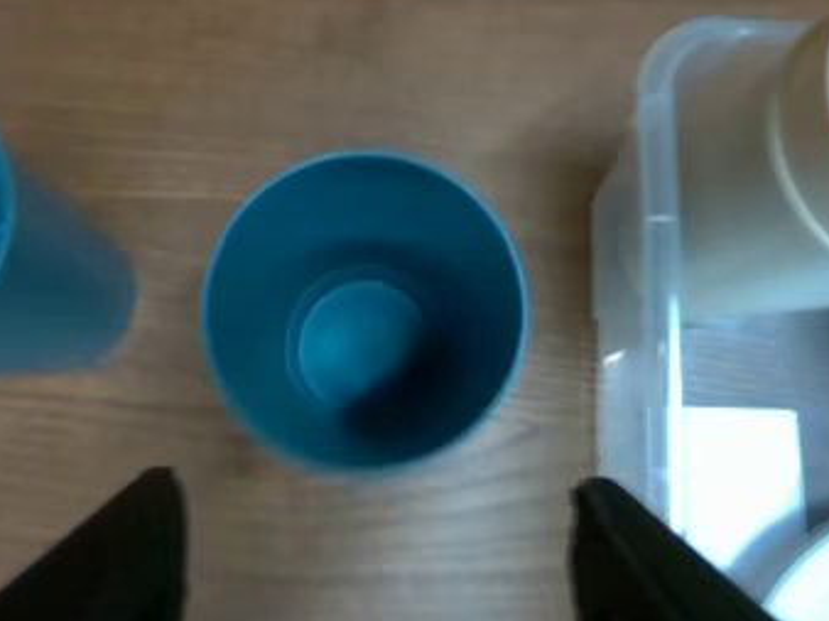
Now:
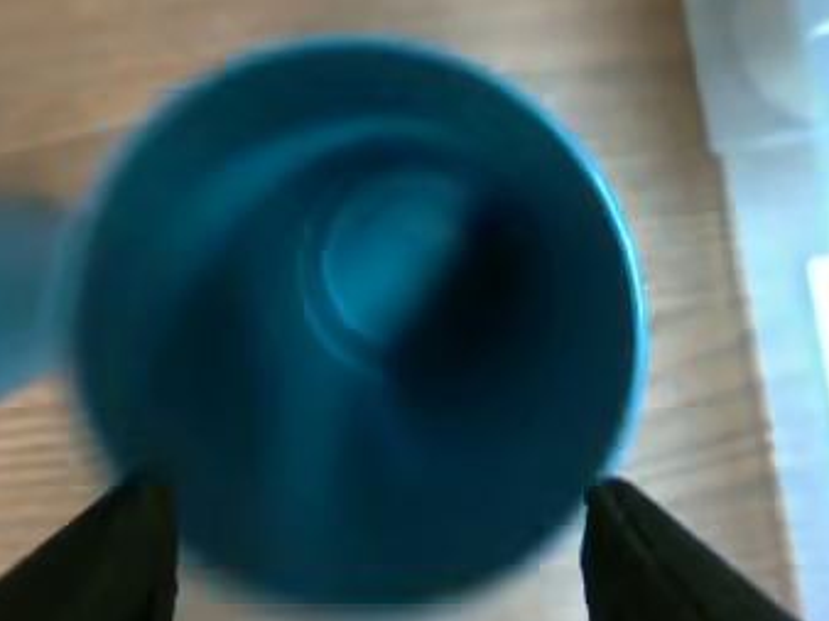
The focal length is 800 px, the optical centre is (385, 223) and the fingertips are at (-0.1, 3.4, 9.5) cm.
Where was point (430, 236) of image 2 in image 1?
[386, 328]
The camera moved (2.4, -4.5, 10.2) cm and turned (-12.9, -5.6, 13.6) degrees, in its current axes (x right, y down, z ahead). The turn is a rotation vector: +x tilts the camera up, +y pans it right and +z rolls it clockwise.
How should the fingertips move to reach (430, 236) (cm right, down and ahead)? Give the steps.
In image 1: (386, 328)
Lens distortion: small
Corrected for the turn = (386, 328) rotated by (12.9, 5.6, -13.6) degrees = (467, 136)
Disparity in y = 136 − 236 = -100 px
Pixels from centre = 136 − 223 = -87 px
Depth = (focal length × move down − pixels from centre × move ahead) / disparity = (800 × (-4.5) − (-87) × 10.2) / (-100) = (-3600 − (-887.4)) / (-100) = -2712.6 / (-100) = 27.1 cm
Right of the camera = (x − centre x) × depth / focal length = (430 − 385) × 27.1 / 800 = 1.5 cm
Down from the camera = (y − centre y) × depth / focal length = (236 − 223) × 27.1 / 800 = 0.4 cm
From the fingertips = (right, down, depth) − fingertips = (1.5, 0.4, 27.1) − (-0.1, 3.4, 9.5) = (1.6, -3.0, 17.6) cm
Between the fingers? no
